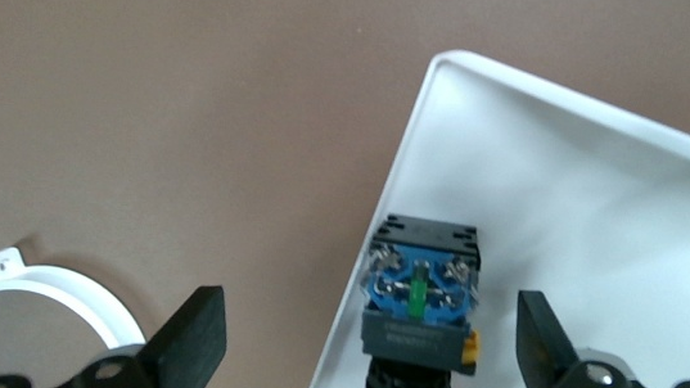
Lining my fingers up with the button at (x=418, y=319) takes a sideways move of 0.014 m right.
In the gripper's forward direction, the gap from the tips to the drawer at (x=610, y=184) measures 0.010 m.
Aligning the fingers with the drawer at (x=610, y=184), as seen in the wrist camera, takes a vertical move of 0.037 m up.
